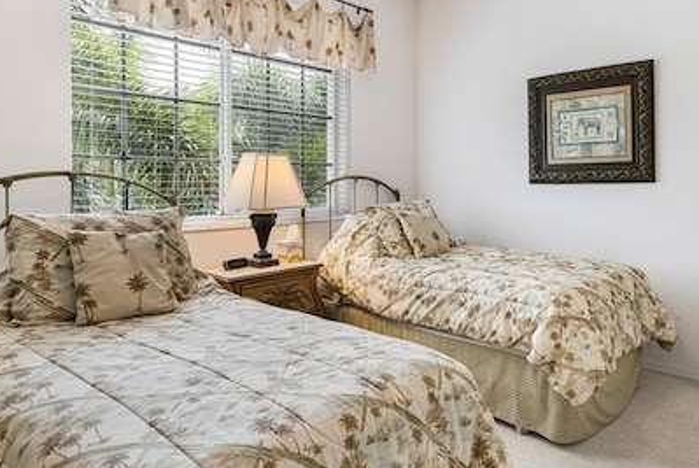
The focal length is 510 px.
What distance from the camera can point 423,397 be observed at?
1.44 meters

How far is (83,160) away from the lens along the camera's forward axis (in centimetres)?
288

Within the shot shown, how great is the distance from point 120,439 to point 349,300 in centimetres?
232

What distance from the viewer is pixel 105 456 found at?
3.67ft

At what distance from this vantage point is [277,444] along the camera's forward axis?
1.14 meters

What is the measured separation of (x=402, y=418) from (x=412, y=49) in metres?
3.76

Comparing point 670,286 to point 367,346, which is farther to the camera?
point 670,286

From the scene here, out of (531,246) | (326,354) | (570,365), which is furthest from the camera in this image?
(531,246)

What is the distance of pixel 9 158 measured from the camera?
2.61 metres

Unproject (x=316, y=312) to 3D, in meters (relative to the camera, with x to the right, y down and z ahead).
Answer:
(-0.18, 0.48, 3.30)

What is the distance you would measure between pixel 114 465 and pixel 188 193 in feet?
7.77

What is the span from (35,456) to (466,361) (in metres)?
2.02

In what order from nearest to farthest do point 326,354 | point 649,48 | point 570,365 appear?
point 326,354 < point 570,365 < point 649,48

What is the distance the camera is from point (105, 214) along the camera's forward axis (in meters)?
2.43

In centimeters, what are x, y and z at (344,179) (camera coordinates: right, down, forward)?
(-2, -43, 395)

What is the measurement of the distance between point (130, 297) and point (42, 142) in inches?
42.7

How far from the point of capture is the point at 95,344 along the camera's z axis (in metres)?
1.84

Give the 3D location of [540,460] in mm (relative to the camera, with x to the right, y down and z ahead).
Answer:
(866, 1009, 2288)

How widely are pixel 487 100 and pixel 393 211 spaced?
128 centimetres

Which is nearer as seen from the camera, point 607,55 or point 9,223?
point 9,223

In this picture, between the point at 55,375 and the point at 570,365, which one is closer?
the point at 55,375

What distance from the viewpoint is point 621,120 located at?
3181 mm

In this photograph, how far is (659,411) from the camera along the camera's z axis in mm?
2642
